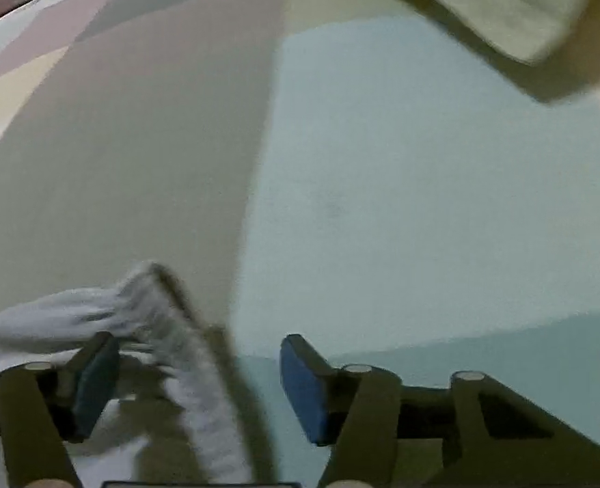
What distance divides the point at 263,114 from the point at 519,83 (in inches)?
5.39

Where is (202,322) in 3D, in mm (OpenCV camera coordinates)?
(-36, 30, 188)

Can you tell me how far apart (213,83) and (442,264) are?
0.657 feet

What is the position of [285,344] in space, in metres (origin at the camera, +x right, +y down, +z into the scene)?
(-0.004, 0.027, 0.134)

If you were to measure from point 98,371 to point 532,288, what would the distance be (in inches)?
5.37

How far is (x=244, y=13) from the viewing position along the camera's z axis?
1.213 ft

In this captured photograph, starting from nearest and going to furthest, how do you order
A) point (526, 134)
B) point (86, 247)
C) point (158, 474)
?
point (158, 474) < point (526, 134) < point (86, 247)

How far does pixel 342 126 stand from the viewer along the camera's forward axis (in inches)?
9.61

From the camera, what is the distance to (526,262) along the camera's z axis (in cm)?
16.8

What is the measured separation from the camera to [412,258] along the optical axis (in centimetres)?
18.3

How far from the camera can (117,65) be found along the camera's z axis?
0.380 m

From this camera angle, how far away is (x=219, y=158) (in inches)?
10.01

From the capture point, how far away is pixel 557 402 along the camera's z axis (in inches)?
5.23

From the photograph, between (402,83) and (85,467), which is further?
(402,83)

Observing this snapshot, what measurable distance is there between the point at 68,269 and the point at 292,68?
0.565ft

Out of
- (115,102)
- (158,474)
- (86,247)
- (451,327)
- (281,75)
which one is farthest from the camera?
(115,102)

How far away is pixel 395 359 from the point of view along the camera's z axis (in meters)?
0.158

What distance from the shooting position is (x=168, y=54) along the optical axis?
1.182ft

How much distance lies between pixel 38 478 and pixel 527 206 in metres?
0.182

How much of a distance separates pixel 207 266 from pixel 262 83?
13.5 cm

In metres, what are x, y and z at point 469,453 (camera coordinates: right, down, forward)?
(0.026, 0.030, 0.067)

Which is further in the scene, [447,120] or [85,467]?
[447,120]

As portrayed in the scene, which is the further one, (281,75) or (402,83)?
(281,75)
